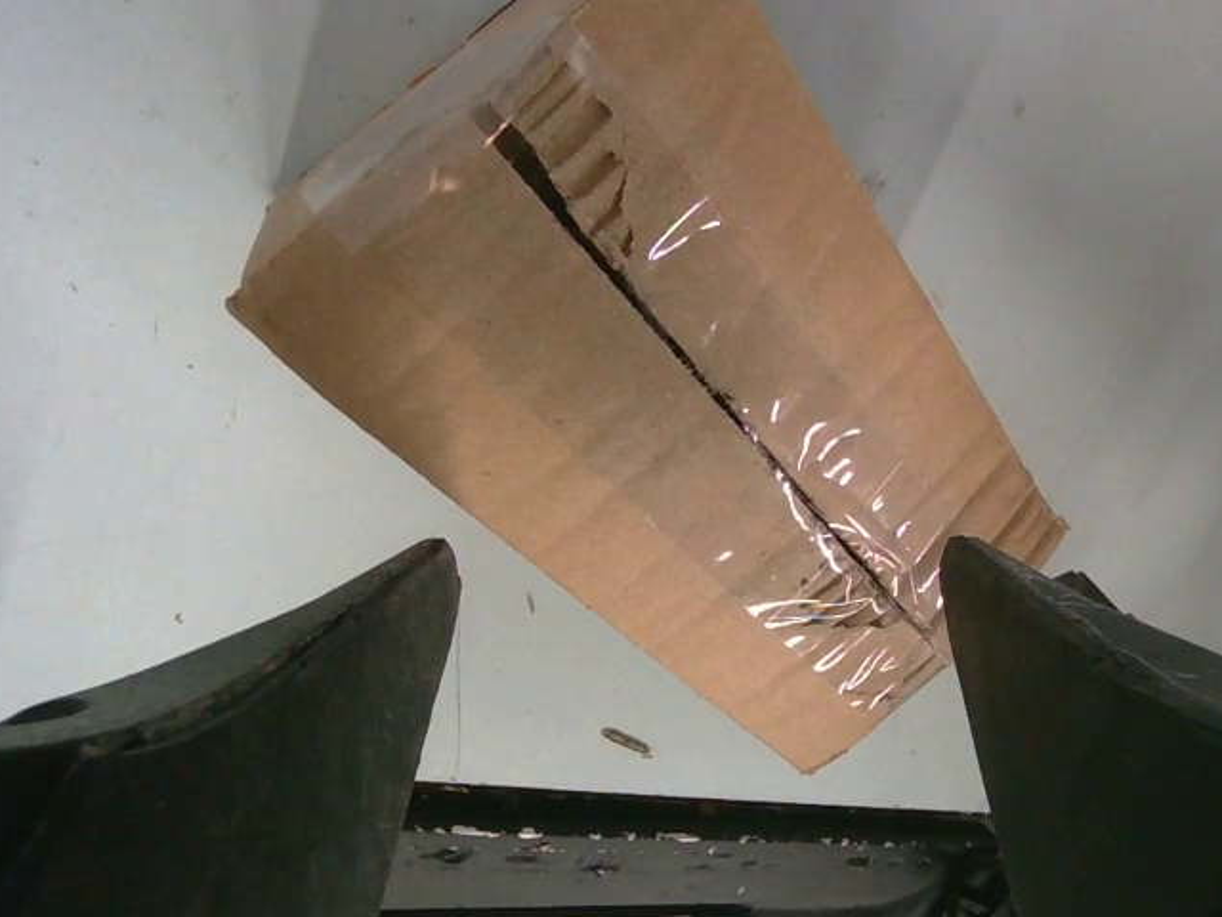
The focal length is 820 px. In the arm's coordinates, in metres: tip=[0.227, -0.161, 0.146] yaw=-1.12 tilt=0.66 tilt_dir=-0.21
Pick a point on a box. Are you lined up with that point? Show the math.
Box: pixel (577, 277)
Where the gripper would land, going straight down: (659, 518)
Offset right in the image: about -0.014 m
Offset up in the image: about 0.049 m
Image right, in the arm's axes = (cos(yaw), sin(yaw)) = (cos(-1.12), sin(-1.12)) = (0.436, -0.900)
Image up, in the arm's axes = (-sin(yaw), cos(yaw)) = (0.900, 0.436)
Move = offset right * image right + offset up * image up = -0.014 * (0.436, -0.900) + 0.049 * (0.900, 0.436) = (0.038, 0.034) m
New position = tip + move = (0.227, -0.161) + (0.038, 0.034) = (0.265, -0.127) m
Length of the move = sqrt(0.038^2 + 0.034^2) = 0.051 m
Lined up (within 0.02 m)? 0.051 >= 0.02, so no
